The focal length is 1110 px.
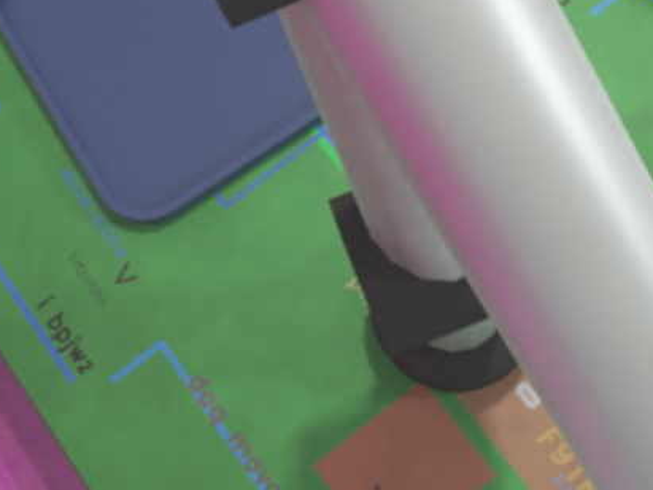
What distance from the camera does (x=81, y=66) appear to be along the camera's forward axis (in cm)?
77.7

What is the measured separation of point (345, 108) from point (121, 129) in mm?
426

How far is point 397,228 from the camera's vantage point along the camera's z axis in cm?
44.0

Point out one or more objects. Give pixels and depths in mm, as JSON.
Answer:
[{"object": "tray", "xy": [146, 56], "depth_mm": 772}]

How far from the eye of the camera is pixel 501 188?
29.3cm

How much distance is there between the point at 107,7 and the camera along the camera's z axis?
0.784m

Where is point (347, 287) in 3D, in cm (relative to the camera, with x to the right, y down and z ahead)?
(1.3, 2.7, 72.0)

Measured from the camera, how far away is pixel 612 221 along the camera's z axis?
0.298 meters

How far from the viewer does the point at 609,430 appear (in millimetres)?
323

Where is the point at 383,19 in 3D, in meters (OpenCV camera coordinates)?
(0.014, -0.057, 0.278)

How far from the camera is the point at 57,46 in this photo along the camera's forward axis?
0.783 metres

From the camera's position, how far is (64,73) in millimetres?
777
